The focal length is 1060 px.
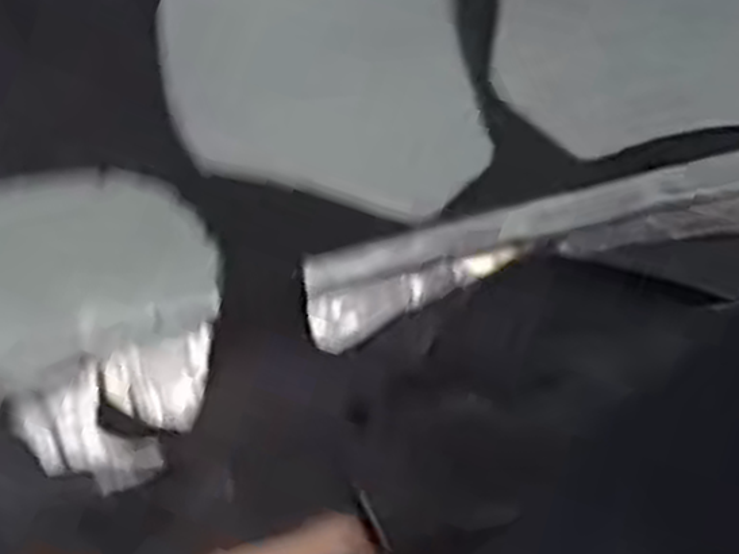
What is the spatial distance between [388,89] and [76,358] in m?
0.248

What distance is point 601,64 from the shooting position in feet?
2.318

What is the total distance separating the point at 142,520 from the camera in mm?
533

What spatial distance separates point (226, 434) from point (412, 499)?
0.315 ft

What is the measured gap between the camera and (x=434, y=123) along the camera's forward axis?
0.664 m

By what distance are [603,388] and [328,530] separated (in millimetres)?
170

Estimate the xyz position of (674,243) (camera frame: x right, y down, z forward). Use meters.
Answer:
(0.164, -0.022, 0.675)

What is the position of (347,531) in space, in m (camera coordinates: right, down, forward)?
(-0.015, 0.127, 0.570)

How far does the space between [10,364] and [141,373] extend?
73 mm

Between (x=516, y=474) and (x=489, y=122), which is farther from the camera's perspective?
(x=489, y=122)

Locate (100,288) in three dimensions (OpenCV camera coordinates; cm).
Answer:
(-14.9, 0.8, 58.8)

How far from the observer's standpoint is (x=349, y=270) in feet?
2.023

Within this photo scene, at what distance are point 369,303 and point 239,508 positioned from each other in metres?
0.148

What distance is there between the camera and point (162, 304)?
0.594 m

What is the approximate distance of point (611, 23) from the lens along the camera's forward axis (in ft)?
2.346

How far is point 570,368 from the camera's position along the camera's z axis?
637mm

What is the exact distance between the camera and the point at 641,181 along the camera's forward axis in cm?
68.5

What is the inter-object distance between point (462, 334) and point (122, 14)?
0.272 m

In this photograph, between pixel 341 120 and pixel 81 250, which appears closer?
pixel 81 250

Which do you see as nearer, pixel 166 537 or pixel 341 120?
pixel 166 537

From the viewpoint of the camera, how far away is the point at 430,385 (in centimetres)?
59.5
